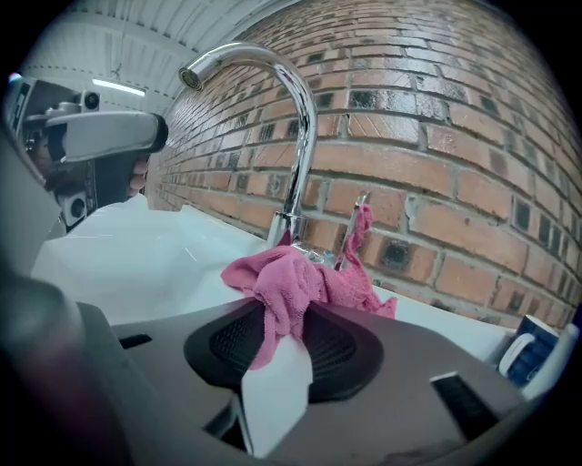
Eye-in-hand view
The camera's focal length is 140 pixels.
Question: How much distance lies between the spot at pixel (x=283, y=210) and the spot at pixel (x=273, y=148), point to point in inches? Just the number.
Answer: 7.2

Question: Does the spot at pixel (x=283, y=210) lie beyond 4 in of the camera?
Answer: Yes.

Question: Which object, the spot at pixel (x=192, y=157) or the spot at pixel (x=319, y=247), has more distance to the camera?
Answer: spot at pixel (x=192, y=157)

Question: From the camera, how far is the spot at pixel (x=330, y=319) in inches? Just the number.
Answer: 2.6

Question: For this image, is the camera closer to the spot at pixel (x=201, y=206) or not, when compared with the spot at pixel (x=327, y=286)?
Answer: No.

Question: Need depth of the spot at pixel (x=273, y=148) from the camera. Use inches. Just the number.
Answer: 10.3

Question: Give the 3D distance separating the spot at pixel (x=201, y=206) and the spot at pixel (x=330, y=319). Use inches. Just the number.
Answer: 19.7

